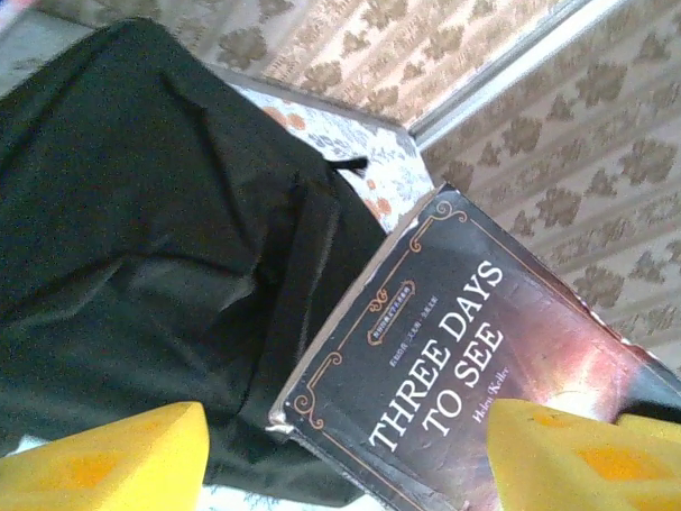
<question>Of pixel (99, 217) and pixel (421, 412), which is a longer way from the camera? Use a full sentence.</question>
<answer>When pixel (99, 217) and pixel (421, 412) are compared by camera distance, the farther is pixel (99, 217).</answer>
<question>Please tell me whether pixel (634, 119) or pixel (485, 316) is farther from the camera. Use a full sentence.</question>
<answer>Comparing how far pixel (634, 119) and pixel (485, 316) are from the camera, the farther is pixel (634, 119).</answer>
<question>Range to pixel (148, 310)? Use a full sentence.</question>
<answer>Relative to the camera, pixel (148, 310) sits at a depth of 252 millimetres.</answer>
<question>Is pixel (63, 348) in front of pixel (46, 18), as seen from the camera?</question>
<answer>yes</answer>
